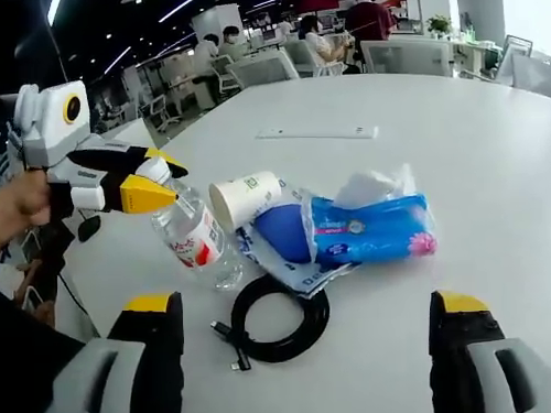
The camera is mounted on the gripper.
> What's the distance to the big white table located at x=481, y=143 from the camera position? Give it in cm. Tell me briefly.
32.8cm, roughly.
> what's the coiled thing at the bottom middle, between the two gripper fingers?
a black cable
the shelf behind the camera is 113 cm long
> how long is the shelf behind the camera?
113 cm
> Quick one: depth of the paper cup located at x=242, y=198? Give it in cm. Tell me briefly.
Approximately 29.1cm.
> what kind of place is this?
an open-plan office
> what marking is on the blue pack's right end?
a pink flower
